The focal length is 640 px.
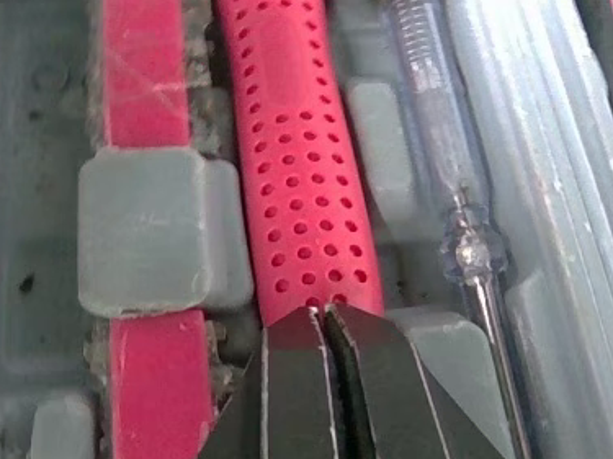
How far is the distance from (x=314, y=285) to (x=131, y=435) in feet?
0.12

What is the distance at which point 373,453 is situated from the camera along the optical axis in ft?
0.20

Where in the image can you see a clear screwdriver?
(442,142)

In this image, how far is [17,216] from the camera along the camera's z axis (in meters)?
0.12

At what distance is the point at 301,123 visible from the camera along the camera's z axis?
0.390ft

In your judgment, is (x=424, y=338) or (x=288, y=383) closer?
(x=288, y=383)

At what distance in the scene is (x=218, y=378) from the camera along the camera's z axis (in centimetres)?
10.0

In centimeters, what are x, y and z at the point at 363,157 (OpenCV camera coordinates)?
(1.0, -1.3, 12.3)

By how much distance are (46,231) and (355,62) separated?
69 millimetres

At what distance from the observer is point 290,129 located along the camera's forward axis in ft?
0.39

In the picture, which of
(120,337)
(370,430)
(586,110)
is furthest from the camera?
(586,110)

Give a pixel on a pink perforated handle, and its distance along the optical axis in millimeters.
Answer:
(303, 129), 118 millimeters

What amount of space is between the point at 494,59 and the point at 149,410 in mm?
89

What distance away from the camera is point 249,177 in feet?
0.38

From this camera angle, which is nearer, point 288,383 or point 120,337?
point 288,383

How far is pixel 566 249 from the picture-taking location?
0.11m

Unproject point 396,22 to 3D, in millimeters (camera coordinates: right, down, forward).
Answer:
(18, -41, 134)

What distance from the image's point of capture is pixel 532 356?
10.6 centimetres

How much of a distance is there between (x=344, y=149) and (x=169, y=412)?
0.183ft
